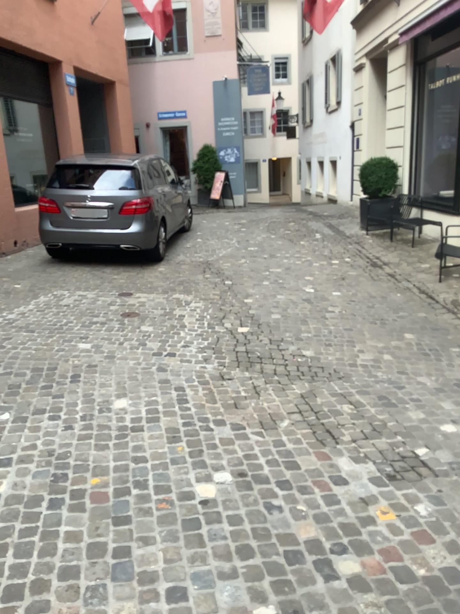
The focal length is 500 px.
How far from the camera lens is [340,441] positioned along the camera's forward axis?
9.91 ft

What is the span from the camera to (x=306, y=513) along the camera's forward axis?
2.39 meters

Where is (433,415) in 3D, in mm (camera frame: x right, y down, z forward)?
(1374, 769, 3371)

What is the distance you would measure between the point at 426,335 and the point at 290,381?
180cm

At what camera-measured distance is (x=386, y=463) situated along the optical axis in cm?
281

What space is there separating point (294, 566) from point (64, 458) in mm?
1342

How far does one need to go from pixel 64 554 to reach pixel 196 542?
542 mm

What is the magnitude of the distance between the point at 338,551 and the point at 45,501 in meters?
1.35

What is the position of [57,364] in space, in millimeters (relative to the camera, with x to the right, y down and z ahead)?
(-1337, 501, 3916)

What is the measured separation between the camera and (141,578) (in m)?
1.97

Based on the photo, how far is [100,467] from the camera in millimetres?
2639

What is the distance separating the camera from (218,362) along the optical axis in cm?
409

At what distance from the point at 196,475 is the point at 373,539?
91 cm

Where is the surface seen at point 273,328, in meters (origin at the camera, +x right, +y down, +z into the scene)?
(0.43, 0.27, 4.87)

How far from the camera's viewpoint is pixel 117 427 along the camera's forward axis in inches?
120

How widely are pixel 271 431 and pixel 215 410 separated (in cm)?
43

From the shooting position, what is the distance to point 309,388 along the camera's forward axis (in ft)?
12.2

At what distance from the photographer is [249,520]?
7.60ft
